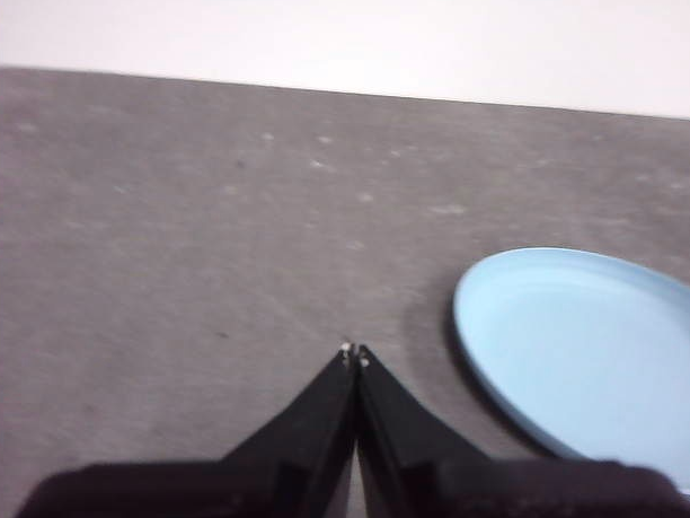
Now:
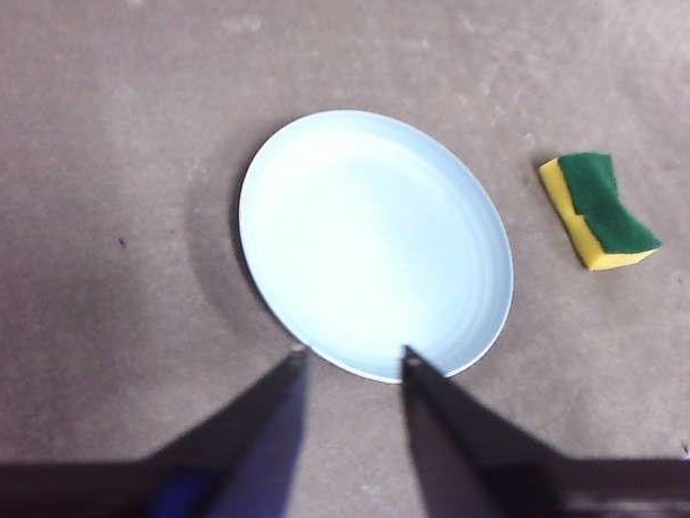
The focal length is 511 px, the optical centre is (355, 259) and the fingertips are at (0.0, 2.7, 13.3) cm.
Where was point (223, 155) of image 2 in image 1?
[436, 286]
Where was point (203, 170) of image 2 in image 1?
[419, 295]
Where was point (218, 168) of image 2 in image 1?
[432, 294]
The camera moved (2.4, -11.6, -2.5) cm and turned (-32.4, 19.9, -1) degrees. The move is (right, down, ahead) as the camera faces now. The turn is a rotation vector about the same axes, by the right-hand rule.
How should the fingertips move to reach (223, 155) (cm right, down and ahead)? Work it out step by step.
Same point in image 1: (436, 286)
Lens distortion: small
Without the rotation = (436, 286) rotated by (32.4, -19.9, 1) degrees = (252, -33)
Shift in y = -33 - 155 = -188 px
Pixels from centre = -33 - 259 = -292 px
Depth = (focal length · move down - pixels from centre · move ahead) / shift = (511 · (-11.6) - (-292) · (-2.5)) / (-188) = (-5927.6 - 730) / (-188) = -6657.6 / (-188) = 35.4 cm
Right of the camera = (x - centre x) · depth / focal length = (223 - 355) · 35.4 / 511 = -9.1 cm
Down from the camera = (y - centre y) · depth / focal length = (155 - 259) · 35.4 / 511 = -7.2 cm
From the fingertips = (right, down, depth) - fingertips = (-9.1, -7.2, 35.4) - (0.0, 2.7, 13.3) = (-9.1, -9.9, 22.1) cm
If I closed now, would that point be between the fingertips? no
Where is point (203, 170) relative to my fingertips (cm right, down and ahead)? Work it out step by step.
Same point in image 1: (419, 295)
Lens distortion: small
Without the rotation = (419, 295) rotated by (32.4, -19.9, 1) degrees = (233, -23)
Shift in y = -23 - 170 = -193 px
Pixels from centre = -23 - 259 = -282 px
Depth = (focal length · move down - pixels from centre · move ahead) / shift = (511 · (-11.6) - (-282) · (-2.5)) / (-193) = (-5927.6 - 705) / (-193) = -6632.6 / (-193) = 34.4 cm
Right of the camera = (x - centre x) · depth / focal length = (203 - 355) · 34.4 / 511 = -10.2 cm
Down from the camera = (y - centre y) · depth / focal length = (170 - 259) · 34.4 / 511 = -6.0 cm
From the fingertips = (right, down, depth) - fingertips = (-10.2, -6.0, 34.4) - (0.0, 2.7, 13.3) = (-10.2, -8.7, 21.1) cm
If I closed now, would that point be between the fingertips? no
